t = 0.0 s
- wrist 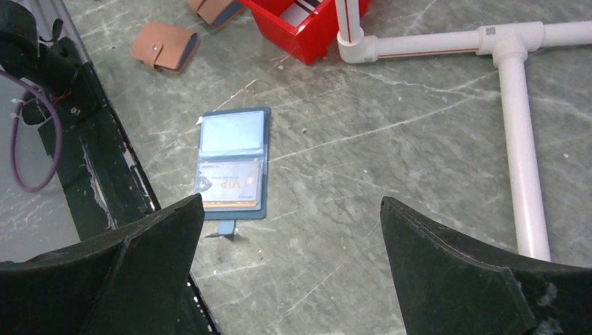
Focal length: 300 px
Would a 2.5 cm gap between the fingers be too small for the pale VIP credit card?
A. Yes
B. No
A
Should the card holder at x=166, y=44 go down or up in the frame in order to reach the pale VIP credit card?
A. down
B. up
A
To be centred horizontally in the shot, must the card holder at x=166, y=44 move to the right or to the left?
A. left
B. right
B
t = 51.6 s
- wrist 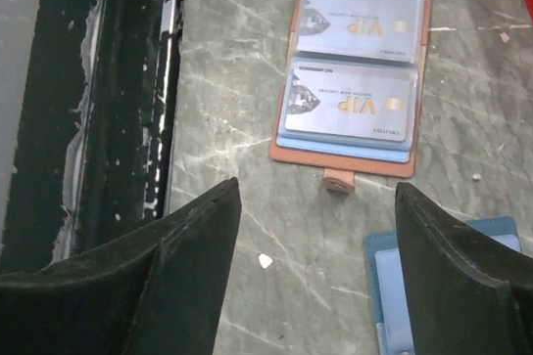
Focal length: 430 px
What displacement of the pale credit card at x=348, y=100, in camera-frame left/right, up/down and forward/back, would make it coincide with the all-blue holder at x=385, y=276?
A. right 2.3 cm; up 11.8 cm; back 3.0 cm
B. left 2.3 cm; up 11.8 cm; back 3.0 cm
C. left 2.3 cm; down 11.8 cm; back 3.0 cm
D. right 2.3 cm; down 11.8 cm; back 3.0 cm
D
